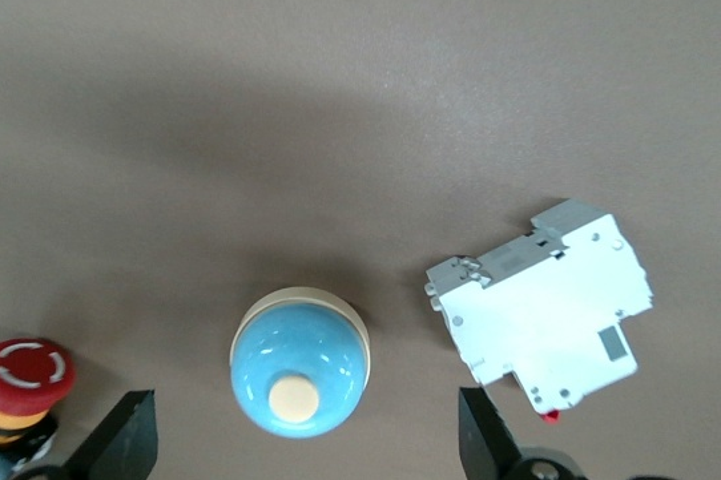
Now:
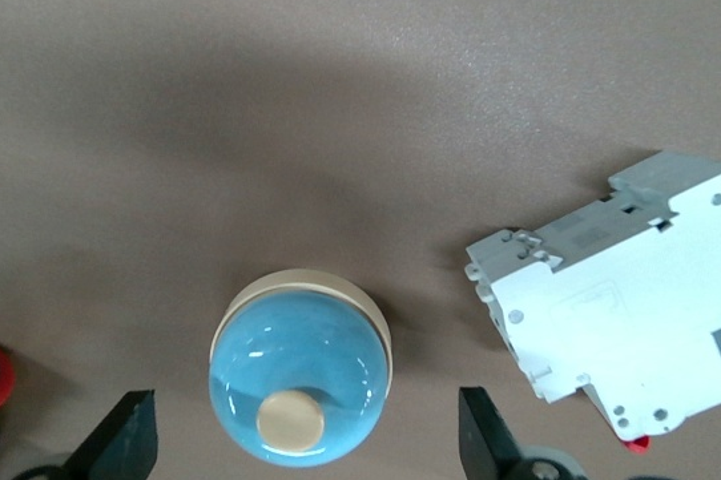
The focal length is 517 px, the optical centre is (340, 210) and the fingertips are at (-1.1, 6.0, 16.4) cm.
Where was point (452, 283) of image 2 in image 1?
[414, 297]
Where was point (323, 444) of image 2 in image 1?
[319, 420]
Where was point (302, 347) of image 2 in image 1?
[302, 345]
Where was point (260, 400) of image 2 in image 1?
[270, 387]
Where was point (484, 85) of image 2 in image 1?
[437, 146]
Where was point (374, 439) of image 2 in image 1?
[356, 415]
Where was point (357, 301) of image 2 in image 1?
[343, 310]
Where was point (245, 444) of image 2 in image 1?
[259, 422]
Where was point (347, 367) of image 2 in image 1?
[336, 361]
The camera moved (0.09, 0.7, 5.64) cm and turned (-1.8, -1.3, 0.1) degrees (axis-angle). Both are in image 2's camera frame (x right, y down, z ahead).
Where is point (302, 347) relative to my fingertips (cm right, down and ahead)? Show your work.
Same point in image 1: (302, 345)
Lens distortion: small
Without the rotation = (302, 345) rotated by (1.8, 1.3, -0.1) degrees = (314, 328)
Shift in y = 328 - 347 = -19 px
Pixels from centre = 328 - 210 = 118 px
Depth = (focal length * move down - pixels from centre * move ahead) / shift = (517 * 0.7 - 118 * 5.64) / (-19) = (361.9 - 665.52) / (-19) = -303.62 / (-19) = 16.0 cm
Right of the camera = (x - centre x) * depth / focal length = (302 - 340) * 16.0 / 517 = -1.2 cm
Down from the camera = (y - centre y) * depth / focal length = (347 - 210) * 16.0 / 517 = 4.2 cm
Offset = (right, down, depth) - fingertips = (-1.2, 4.2, 16.0) - (-1.1, 6.0, 16.4) = (-0.1, -1.8, -0.4) cm
Between the fingers? maybe
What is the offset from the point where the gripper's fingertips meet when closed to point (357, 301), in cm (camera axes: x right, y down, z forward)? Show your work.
Same point in image 1: (343, 310)
Lens distortion: small
Without the rotation = (343, 310) rotated by (1.8, 1.3, -0.1) degrees = (355, 293)
Shift in y = 293 - 301 = -8 px, too small to triangulate
Depth by eye: about 17.2 cm
Right of the camera = (x - centre x) * depth / focal length = (357 - 340) * 17.2 / 517 = 0.6 cm
Down from the camera = (y - centre y) * depth / focal length = (301 - 210) * 17.2 / 517 = 3.0 cm
Offset = (right, down, depth) - fingertips = (0.6, 3.0, 17.2) - (-1.1, 6.0, 16.4) = (1.7, -3.0, 0.8) cm
Between the fingers? no
